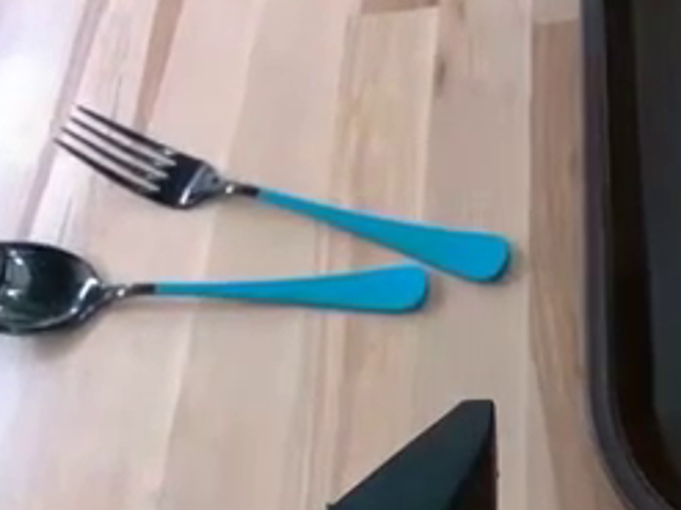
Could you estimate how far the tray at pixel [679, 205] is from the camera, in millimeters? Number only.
316
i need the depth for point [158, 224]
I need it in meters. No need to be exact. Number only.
0.40
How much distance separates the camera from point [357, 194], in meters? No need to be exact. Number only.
0.37
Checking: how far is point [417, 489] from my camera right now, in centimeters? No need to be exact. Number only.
8
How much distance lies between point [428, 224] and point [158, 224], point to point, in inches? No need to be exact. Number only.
5
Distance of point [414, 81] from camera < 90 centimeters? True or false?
true
